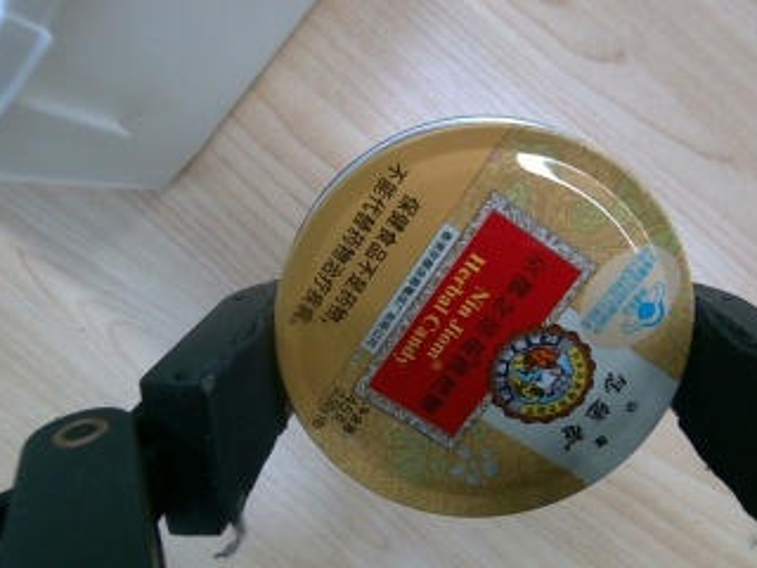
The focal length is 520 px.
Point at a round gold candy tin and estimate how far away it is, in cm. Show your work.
Pixel: (486, 304)
Opposite edges: (277, 317), (691, 317)
Apparent span = 691 - 277 = 414 px
Physical span ≈ 6.6 cm
Distance = focal length × physical span / apparent span = 520 × 6.6 / 414 = 8.3 cm
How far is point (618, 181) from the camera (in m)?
0.077
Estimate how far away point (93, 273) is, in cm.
21.1
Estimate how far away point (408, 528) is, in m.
0.230
